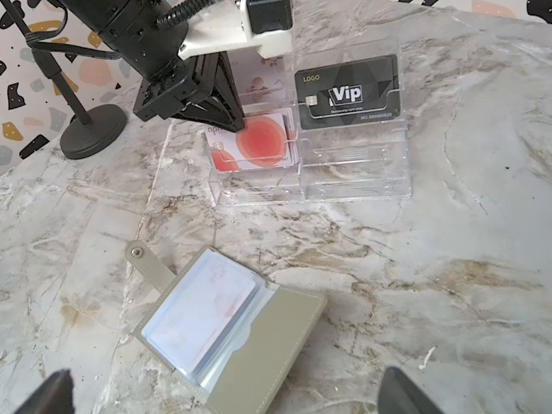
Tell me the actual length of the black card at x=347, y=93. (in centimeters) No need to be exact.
9 cm

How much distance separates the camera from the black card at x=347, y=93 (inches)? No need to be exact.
15 in

